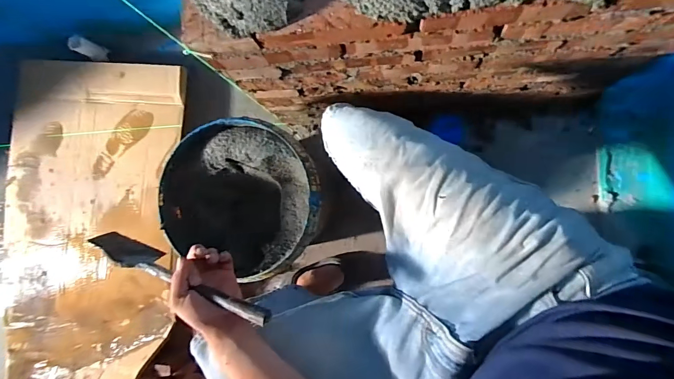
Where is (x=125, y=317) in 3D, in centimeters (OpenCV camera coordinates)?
(-60.7, 36.7, 109.5)

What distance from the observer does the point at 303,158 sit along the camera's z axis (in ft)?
2.35

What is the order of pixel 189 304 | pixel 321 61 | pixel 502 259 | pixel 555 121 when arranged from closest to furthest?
pixel 502 259 → pixel 189 304 → pixel 321 61 → pixel 555 121

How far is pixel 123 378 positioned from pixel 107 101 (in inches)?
29.52

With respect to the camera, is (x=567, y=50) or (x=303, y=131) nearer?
(x=567, y=50)

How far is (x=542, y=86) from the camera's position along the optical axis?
32.91 inches

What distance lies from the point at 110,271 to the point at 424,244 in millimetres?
992

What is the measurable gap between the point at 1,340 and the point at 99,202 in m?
0.51

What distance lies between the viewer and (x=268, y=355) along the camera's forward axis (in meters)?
0.50

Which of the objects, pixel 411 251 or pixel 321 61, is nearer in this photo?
pixel 411 251

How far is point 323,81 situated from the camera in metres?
0.73

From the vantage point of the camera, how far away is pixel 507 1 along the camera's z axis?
0.48 metres

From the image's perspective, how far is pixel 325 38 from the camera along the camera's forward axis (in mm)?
557

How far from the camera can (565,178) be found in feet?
3.10

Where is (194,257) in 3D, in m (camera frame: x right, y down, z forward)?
(-0.206, 0.098, 0.550)

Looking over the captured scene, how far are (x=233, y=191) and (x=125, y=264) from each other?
341 mm

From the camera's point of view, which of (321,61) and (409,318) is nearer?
(409,318)

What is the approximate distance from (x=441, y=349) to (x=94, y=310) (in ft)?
3.27

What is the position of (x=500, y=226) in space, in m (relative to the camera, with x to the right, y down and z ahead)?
(0.198, 0.044, 0.459)

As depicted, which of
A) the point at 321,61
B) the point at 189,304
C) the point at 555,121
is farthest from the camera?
the point at 555,121

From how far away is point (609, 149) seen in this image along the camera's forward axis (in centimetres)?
93.2

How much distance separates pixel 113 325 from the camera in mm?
1074

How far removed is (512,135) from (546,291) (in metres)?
0.63
